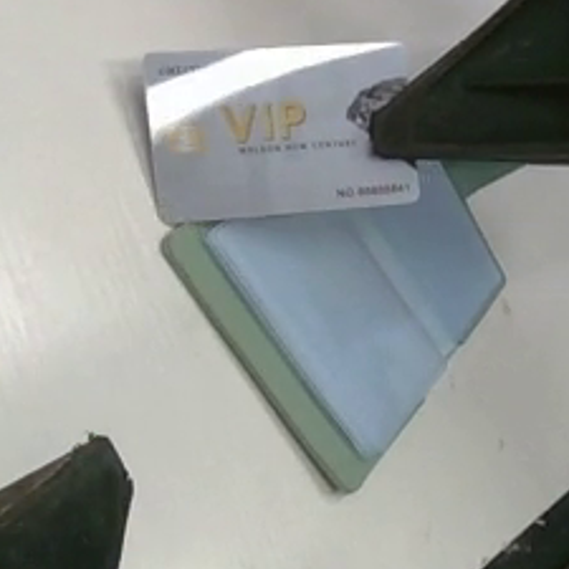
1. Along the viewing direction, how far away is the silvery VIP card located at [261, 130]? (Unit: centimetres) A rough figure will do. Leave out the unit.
32
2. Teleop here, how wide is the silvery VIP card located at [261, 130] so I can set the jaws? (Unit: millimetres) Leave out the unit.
71
